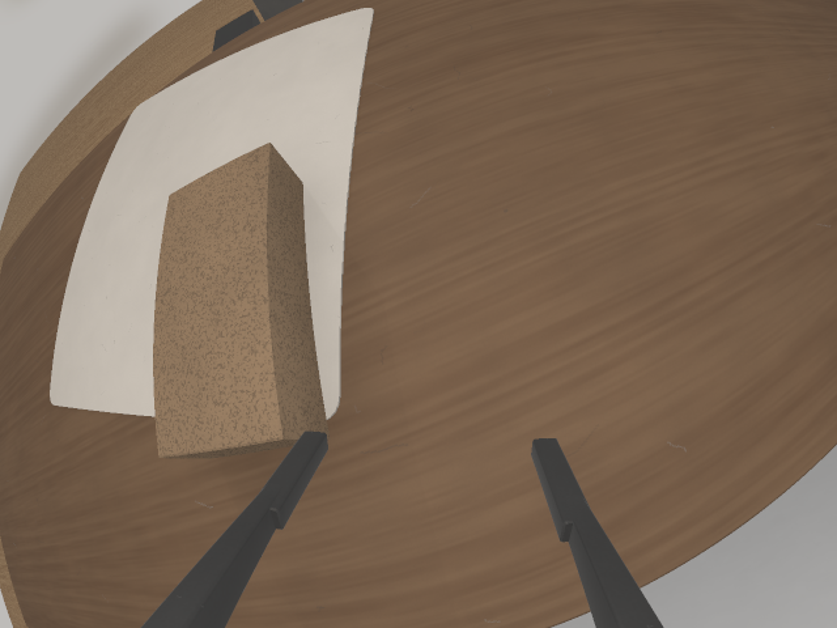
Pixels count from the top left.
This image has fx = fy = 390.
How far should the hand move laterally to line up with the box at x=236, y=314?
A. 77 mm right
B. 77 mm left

B

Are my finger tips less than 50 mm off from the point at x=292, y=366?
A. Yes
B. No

B

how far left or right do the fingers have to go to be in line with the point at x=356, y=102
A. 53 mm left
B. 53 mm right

A

